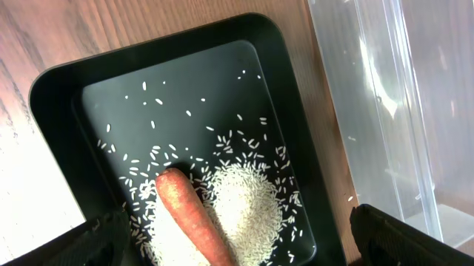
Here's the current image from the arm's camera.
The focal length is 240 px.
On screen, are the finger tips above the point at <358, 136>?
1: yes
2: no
2: no

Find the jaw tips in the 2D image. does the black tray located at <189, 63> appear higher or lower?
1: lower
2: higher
2: higher

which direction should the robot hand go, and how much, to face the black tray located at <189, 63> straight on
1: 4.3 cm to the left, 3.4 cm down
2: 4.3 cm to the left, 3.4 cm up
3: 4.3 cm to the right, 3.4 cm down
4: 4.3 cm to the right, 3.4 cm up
2: 4.3 cm to the left, 3.4 cm up

